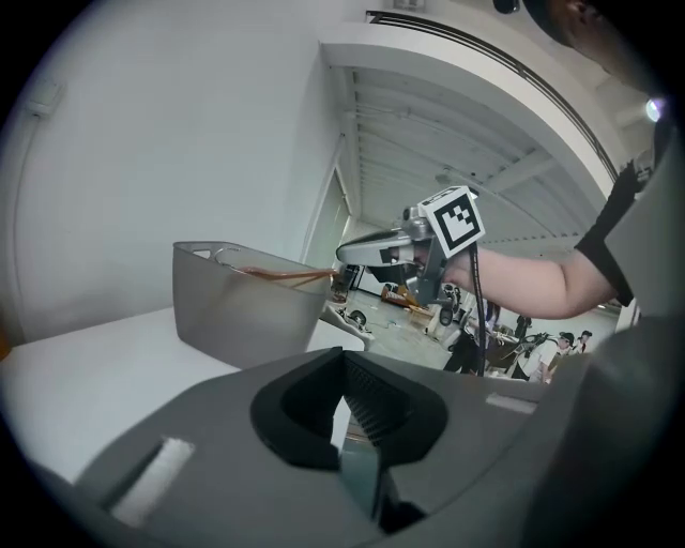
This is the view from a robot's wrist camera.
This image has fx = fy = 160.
- what depth is the spot at (404, 192) at
Give it in metres. Tell me briefly.
- I'd say 3.12 metres.
- I'd like the distance from the camera to the spot at (289, 243). Give it in metres. Tell me briefly.
- 1.52 metres, roughly.
- Depth to the spot at (469, 253), please. Give it in metres. Tell me briefly.
- About 0.19 metres from the camera.
- Work out how far the spot at (334, 130) is from the camera's viewpoint. Give it in metres. Tell me briefly.
- Roughly 1.46 metres from the viewpoint.
- Give me the direct distance from the spot at (334, 130) to the spot at (369, 191). Give it in metres. Tell me briefly.
- Straight line: 2.40 metres.
- I want to know how far the spot at (369, 191) is from the camera. Give it in metres. Tell me briefly.
- Close to 3.70 metres.
- How far off is the spot at (366, 202) from whoever took this picture, in metres? Tell me briefly.
- Around 4.54 metres.
